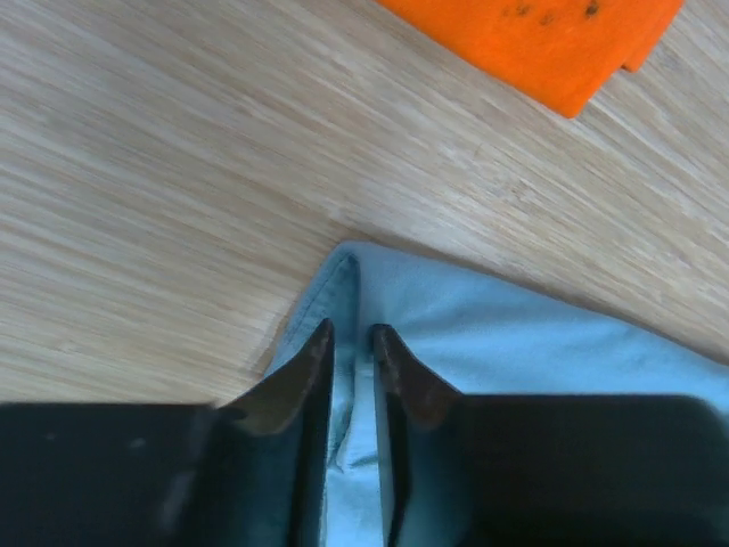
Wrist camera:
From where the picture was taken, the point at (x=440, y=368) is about 7 inches away.
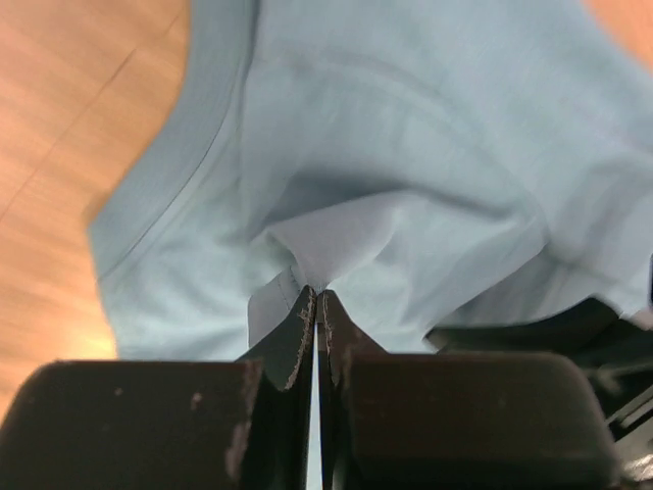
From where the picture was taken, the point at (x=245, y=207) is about 8 inches away.
